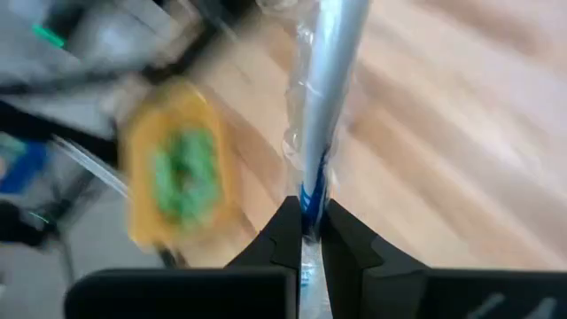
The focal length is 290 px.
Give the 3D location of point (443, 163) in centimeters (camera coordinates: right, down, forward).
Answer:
(17.0, 0.3, 30.5)

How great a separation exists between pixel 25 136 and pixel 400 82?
0.53m

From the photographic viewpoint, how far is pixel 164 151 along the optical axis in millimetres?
441

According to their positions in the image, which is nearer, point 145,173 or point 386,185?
point 386,185

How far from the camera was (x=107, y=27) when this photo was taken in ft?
2.41

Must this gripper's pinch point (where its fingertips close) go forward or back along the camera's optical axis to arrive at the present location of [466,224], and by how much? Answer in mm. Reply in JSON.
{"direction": "forward", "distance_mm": 173}

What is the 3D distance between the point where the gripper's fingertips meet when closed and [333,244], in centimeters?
3.1

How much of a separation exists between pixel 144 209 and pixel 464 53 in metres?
0.45

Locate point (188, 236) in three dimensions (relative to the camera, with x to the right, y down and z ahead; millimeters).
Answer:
(-125, 98, 375)

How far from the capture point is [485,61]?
0.31m

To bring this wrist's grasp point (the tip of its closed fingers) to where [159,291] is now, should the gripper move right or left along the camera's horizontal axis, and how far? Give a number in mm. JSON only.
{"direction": "left", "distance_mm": 26}

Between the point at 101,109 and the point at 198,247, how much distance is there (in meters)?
0.40

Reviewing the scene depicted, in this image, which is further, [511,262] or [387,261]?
[511,262]

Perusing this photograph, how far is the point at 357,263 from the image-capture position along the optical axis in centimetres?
6.1

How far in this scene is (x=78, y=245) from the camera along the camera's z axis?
1883mm

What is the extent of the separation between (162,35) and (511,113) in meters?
0.61

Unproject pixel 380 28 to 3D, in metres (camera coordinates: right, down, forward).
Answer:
(0.127, -0.175, 0.378)

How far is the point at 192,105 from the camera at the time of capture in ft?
1.40

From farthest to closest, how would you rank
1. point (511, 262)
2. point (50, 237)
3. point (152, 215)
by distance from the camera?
point (50, 237) → point (152, 215) → point (511, 262)

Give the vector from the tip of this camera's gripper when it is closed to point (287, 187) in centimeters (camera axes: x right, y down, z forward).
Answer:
(-0.6, 1.6, 27.3)

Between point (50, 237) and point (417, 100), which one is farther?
point (50, 237)

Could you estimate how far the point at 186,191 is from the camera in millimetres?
418

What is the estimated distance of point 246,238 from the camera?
15.41 inches

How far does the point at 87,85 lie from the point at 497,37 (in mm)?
540

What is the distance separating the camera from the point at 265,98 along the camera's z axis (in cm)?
43.7

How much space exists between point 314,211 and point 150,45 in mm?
643

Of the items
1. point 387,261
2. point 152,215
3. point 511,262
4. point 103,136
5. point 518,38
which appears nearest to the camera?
point 387,261
